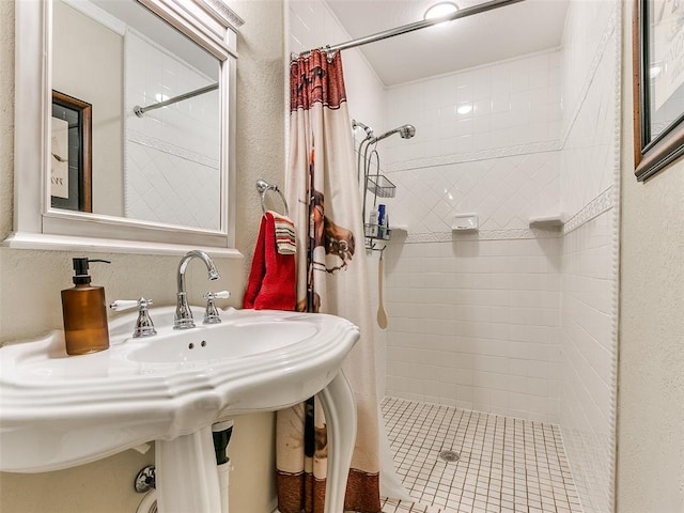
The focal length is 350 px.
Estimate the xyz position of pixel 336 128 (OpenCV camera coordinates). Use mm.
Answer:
(-23, -501, 1359)

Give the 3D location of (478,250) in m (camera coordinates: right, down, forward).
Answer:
(0.90, -0.04, 2.28)

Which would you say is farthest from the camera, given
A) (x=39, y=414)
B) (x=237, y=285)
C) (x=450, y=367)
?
(x=450, y=367)

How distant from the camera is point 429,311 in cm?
241

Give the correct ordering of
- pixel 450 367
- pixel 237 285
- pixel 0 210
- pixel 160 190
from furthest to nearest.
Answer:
1. pixel 450 367
2. pixel 237 285
3. pixel 160 190
4. pixel 0 210

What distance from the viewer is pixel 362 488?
133cm

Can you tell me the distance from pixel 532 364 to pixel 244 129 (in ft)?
6.90

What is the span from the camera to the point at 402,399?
2.47 m

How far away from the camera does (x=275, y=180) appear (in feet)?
4.56

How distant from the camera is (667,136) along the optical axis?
2.10 ft

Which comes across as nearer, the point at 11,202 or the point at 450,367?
the point at 11,202

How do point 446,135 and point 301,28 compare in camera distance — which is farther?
point 446,135

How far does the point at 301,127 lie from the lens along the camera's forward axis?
1.38 meters

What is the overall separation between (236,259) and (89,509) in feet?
2.36

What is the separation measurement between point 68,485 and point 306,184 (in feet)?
3.54

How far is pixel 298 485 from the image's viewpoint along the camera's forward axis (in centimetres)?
129

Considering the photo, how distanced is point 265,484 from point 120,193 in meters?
1.11

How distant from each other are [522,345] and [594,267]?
110 cm

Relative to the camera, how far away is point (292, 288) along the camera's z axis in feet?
4.10

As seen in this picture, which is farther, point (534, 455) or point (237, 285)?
point (534, 455)

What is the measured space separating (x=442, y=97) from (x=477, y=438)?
7.04ft

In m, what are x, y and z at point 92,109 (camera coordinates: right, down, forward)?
(-0.59, -0.35, 0.81)

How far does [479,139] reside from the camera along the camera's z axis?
89.4 inches
